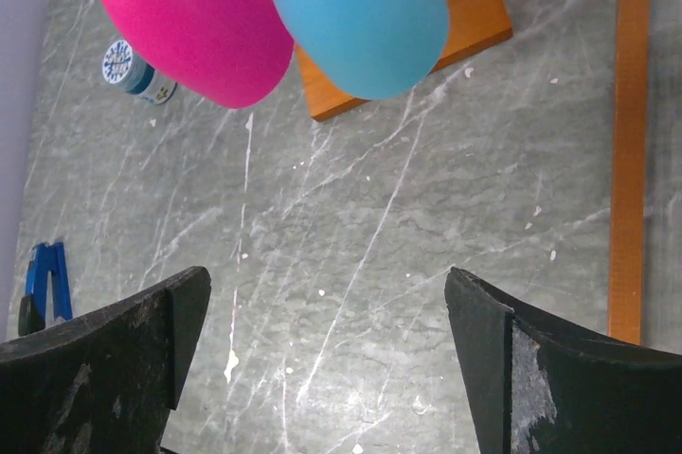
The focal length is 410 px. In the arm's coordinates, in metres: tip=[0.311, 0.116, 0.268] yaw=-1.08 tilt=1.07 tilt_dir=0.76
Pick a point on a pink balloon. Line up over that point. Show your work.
Pink balloon: pixel (216, 43)
Spot straight below the gripper: (460, 278)
Gap right in the picture ≈ -0.083 m
Gap up in the picture ≈ 0.128 m
Picture right, in the arm's axes = (cos(yaw), sin(yaw)) = (cos(-1.08), sin(-1.08)) = (0.471, -0.882)
Picture up, in the arm's axes = (-sin(yaw), cos(yaw)) = (0.882, 0.471)
Move = gap right × picture right + gap up × picture up = -0.083 × (0.471, -0.882) + 0.128 × (0.882, 0.471) = (0.074, 0.133) m
New position = tip + move = (0.311, 0.116) + (0.074, 0.133) = (0.385, 0.249) m
Distance to move = √(0.074² + 0.133²) = 0.152 m
Already lined up (within 0.02 m)? 0.152 ≥ 0.02, so no
